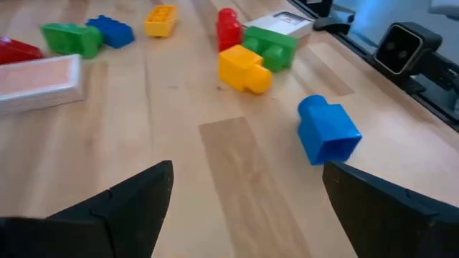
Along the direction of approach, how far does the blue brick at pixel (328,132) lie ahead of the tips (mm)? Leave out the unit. 66
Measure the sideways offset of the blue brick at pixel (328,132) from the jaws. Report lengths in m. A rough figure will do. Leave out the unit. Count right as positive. 0.06
